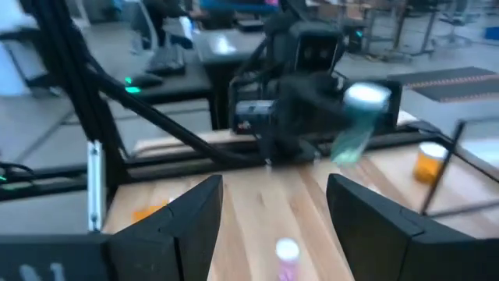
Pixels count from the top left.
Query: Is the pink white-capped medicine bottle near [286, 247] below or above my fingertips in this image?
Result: below
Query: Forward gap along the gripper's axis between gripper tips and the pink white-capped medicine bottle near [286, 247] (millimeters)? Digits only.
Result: 146
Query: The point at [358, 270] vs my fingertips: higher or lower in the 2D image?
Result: lower
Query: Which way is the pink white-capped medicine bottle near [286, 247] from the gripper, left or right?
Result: right
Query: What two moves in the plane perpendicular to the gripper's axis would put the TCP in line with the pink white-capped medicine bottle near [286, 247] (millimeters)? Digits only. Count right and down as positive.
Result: 30, 171
